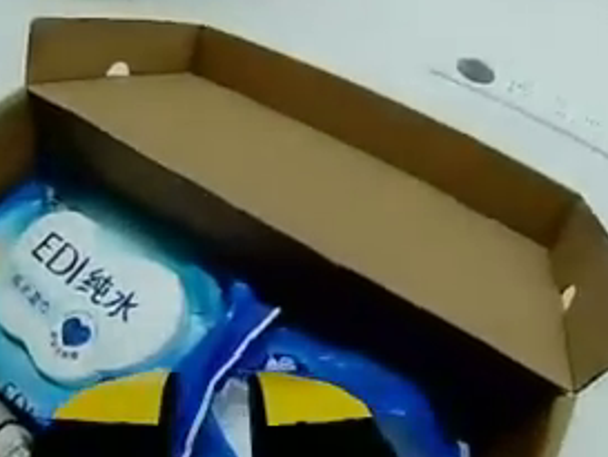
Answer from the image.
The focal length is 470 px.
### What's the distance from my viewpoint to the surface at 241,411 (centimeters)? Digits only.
16.7

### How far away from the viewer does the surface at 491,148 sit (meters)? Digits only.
0.273

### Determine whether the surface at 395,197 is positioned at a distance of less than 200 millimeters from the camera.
no

